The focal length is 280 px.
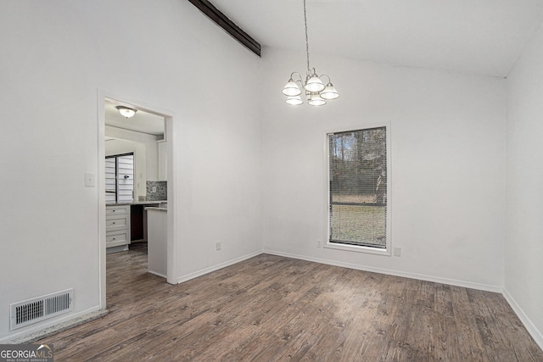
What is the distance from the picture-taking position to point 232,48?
176 inches

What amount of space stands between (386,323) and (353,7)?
10.1 feet

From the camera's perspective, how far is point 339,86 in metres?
4.32

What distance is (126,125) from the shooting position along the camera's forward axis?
6277 millimetres

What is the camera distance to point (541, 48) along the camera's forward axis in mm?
2199

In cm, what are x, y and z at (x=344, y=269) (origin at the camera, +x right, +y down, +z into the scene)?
(109, 131, 416)

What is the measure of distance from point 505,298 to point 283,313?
96.5 inches

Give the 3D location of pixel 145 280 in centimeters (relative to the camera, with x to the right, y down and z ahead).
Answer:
(-167, 131, 370)

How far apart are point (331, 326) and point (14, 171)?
2.92 meters

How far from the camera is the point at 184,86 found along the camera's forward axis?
144 inches

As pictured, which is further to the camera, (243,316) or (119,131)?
(119,131)

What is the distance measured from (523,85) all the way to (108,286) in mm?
4948

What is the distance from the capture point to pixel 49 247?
7.91 ft

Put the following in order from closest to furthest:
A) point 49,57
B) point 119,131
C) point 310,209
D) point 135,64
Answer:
point 49,57
point 135,64
point 310,209
point 119,131

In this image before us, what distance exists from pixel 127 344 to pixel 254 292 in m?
1.42

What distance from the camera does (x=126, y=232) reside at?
5492mm

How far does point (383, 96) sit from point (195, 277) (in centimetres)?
362

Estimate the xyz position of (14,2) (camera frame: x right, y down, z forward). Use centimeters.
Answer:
(-205, -142, 223)

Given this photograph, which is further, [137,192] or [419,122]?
[137,192]

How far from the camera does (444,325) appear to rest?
2.50 meters

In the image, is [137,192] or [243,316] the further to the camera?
[137,192]

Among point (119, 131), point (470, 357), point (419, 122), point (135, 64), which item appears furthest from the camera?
point (119, 131)

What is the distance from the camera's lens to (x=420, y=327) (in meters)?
2.47
